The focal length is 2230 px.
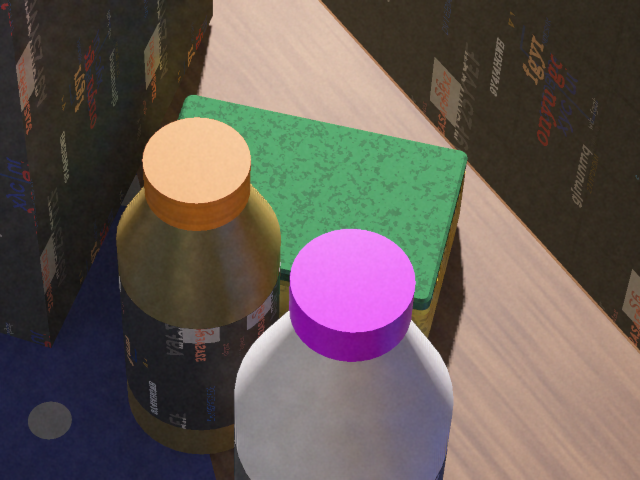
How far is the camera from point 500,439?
0.714 meters

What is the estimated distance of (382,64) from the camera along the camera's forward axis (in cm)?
124.0

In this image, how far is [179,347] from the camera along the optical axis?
0.655m

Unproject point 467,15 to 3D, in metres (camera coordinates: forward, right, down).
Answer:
(1.127, 0.074, -0.113)

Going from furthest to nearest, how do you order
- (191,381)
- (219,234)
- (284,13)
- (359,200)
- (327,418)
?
(284,13), (359,200), (191,381), (219,234), (327,418)

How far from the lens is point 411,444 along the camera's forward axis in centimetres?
56.0

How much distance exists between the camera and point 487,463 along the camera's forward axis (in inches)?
27.89

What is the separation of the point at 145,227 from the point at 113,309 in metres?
0.109

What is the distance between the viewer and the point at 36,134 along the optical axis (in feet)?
2.115

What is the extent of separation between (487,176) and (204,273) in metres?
0.578

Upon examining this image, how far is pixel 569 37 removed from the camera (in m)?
1.050

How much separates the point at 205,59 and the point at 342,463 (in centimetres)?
27.8

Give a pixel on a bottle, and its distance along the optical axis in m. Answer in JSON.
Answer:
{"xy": [194, 282], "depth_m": 0.632}

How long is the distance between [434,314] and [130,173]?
11.4 centimetres

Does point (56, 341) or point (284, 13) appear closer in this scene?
point (56, 341)

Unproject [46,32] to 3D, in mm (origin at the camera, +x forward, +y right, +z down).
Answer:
(627, -77, -58)

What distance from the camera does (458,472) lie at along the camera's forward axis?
70.6 centimetres

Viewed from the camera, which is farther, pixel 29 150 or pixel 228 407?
pixel 228 407
